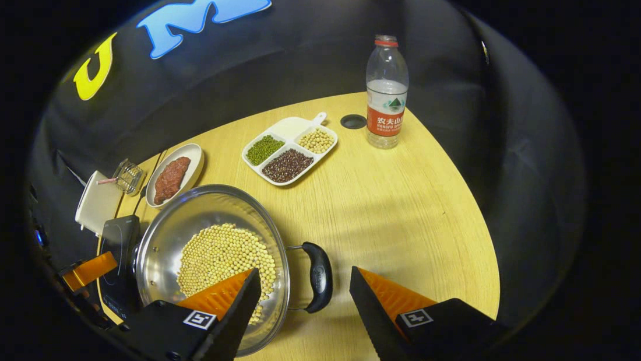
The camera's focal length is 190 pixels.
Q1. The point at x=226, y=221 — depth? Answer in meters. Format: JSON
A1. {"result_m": 0.272}

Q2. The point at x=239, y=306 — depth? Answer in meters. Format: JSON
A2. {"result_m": 0.075}

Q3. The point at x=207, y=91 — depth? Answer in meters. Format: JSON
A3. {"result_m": 0.402}

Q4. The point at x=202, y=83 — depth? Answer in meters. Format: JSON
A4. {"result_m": 0.376}

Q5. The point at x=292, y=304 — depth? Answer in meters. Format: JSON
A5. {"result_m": 0.186}

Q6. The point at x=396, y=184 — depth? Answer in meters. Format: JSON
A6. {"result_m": 0.277}

